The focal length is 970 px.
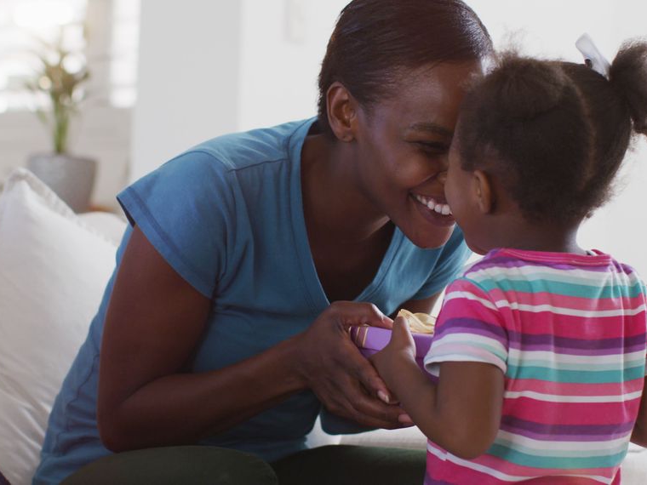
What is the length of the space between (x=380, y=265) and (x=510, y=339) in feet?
1.69

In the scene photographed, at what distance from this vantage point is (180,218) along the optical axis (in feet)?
4.00

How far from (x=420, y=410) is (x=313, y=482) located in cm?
45

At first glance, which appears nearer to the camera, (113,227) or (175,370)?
(175,370)

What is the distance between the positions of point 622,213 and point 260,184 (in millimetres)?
2225

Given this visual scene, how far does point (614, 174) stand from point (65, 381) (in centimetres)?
85

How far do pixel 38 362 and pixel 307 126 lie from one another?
1.89 ft

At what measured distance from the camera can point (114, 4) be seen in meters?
4.72

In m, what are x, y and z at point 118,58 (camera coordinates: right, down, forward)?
(-1.01, -0.91, 4.72)

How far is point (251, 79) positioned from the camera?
7.40 feet

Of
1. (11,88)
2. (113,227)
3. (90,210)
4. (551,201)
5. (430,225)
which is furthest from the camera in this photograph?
(11,88)

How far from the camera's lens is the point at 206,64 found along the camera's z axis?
2.28 metres

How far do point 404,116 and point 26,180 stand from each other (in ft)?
2.50

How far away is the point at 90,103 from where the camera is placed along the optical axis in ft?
15.6

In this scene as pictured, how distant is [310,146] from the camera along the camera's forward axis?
1411mm

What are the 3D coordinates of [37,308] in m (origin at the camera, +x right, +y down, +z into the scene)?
(-0.46, 0.11, 1.55)

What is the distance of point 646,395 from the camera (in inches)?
41.7

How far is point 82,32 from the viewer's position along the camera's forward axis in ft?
15.6

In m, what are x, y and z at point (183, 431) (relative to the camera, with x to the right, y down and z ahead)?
(-0.18, 0.25, 1.26)

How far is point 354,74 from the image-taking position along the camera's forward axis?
1278mm

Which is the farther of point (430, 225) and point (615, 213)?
point (615, 213)

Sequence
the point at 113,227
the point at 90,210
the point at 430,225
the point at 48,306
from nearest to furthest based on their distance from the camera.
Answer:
the point at 430,225, the point at 48,306, the point at 113,227, the point at 90,210
